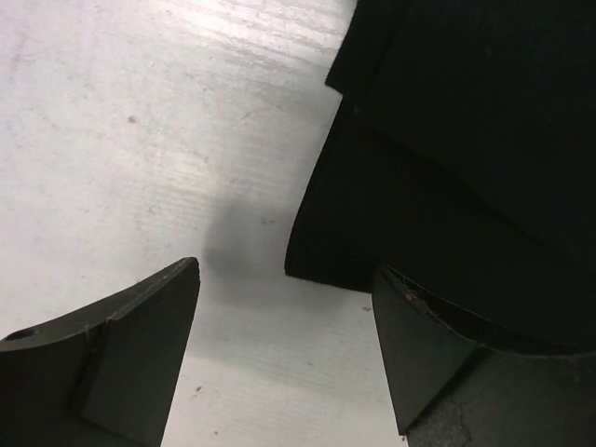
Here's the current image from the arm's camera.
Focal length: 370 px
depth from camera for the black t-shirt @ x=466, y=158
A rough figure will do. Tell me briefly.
134 millimetres or so.
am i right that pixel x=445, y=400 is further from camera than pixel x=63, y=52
no
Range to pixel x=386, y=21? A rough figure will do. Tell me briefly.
I'd say 123 millimetres.
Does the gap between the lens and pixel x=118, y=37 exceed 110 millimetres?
yes
